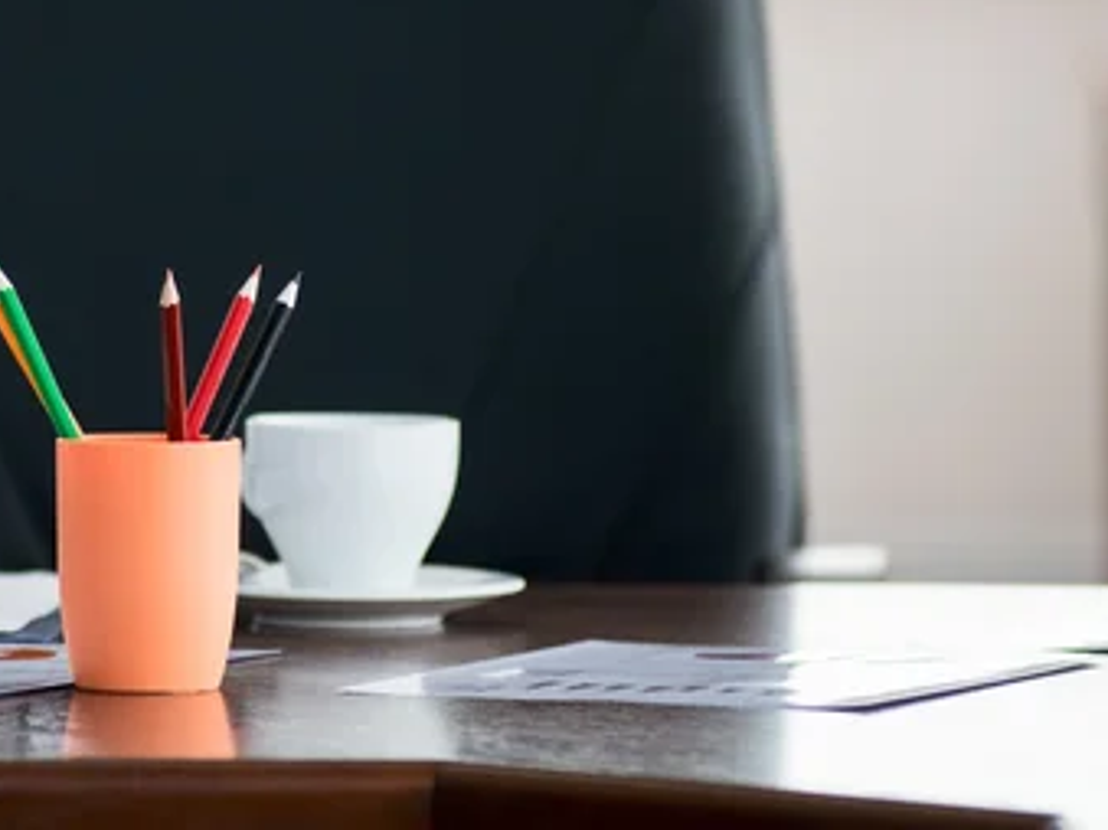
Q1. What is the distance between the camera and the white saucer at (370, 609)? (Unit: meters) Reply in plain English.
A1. Roughly 2.01 m from the viewpoint.

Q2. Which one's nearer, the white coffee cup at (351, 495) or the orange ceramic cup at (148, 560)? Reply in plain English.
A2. The orange ceramic cup.

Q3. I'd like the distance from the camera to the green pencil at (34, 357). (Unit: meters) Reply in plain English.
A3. Depth: 1.84 m.

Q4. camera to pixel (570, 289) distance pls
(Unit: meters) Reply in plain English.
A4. Close to 2.57 m.

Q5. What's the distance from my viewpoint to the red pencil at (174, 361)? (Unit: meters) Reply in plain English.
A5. The red pencil at (174, 361) sits about 1.81 m away.

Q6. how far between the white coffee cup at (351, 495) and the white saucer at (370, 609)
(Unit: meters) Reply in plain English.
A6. I'd say 0.08 m.

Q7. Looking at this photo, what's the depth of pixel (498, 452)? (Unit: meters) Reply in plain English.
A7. Approximately 2.55 m.

